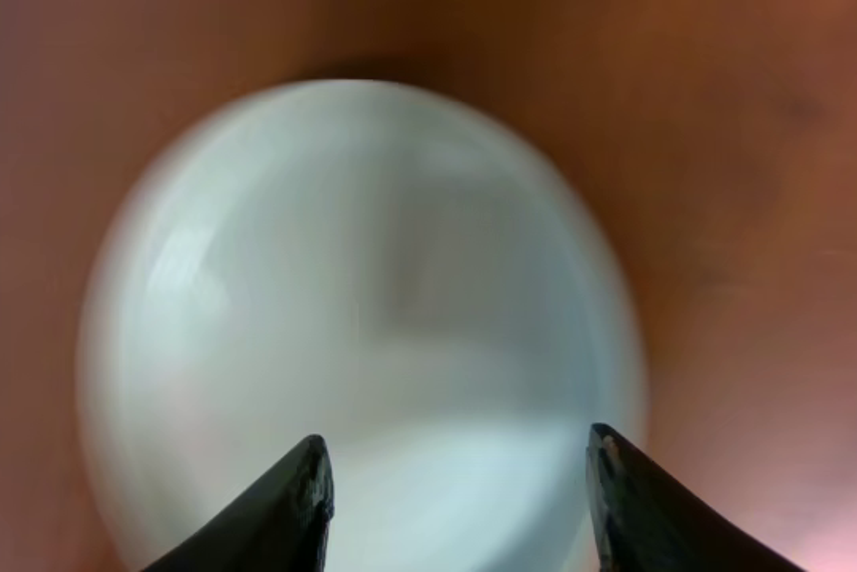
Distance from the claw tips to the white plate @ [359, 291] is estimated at 9.8 centimetres.
